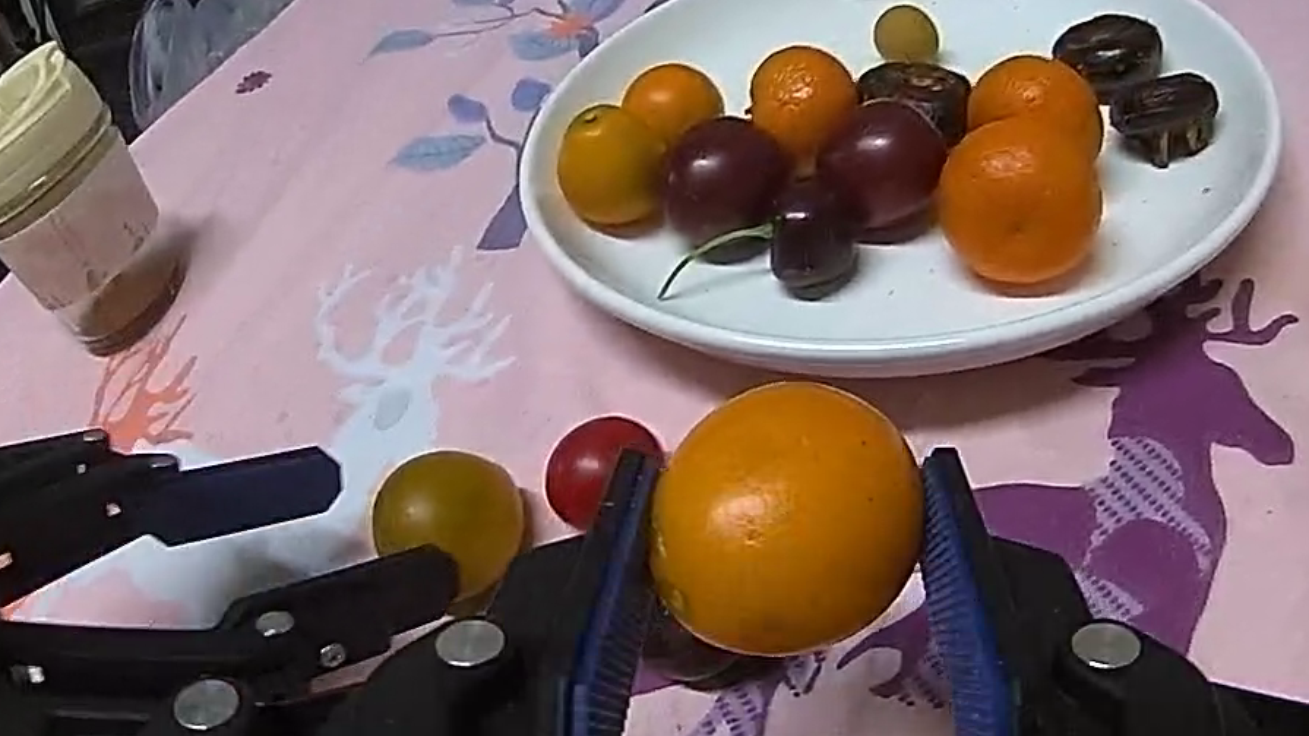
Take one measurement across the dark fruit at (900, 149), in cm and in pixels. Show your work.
Actual size ≈ 3.4 cm
Edges: (848, 202), (929, 121)
Apparent size = √((929 - 848)² + (202 - 121)²) = 115 px
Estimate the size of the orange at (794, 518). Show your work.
Actual size ≈ 3.4 cm
Edges: (651, 518), (920, 518)
Apparent size = 920 - 651 = 269 px
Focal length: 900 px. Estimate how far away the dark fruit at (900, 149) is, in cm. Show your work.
Distance = focal length · actual size / apparent size = 900 · 3.4 / 115 = 26.6 cm
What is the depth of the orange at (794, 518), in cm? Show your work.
Distance = focal length · actual size / apparent size = 900 · 3.4 / 269 = 11.4 cm
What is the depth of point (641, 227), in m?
0.300
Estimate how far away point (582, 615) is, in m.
0.085
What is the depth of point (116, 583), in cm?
22.1
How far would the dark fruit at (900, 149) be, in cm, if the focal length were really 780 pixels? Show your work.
Distance = focal length · actual size / apparent size = 780 · 3.4 / 115 = 23.1 cm
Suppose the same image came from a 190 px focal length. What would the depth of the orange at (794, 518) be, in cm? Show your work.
Distance = focal length · actual size / apparent size = 190 · 3.4 / 269 = 2.4 cm
